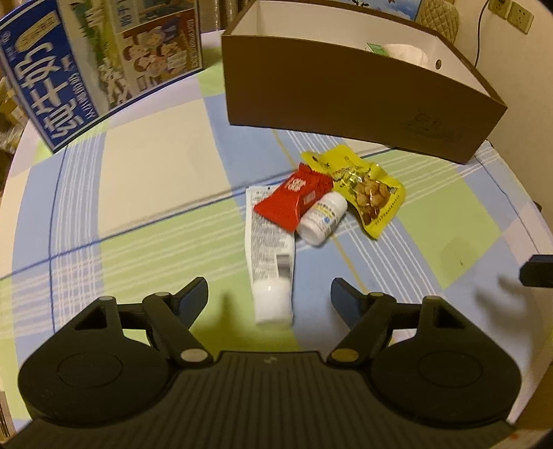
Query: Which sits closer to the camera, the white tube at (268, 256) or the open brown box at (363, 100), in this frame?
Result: The white tube.
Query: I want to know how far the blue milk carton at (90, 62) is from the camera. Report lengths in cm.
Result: Approx. 22.4 cm.
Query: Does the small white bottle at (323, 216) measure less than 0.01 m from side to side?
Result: No.
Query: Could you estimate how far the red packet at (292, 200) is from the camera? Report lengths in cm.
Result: Approx. 21.0 cm.
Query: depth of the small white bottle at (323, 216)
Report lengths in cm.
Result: Approx. 21.1 cm.
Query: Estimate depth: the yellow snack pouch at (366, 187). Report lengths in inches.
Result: Approx. 9.4 in.
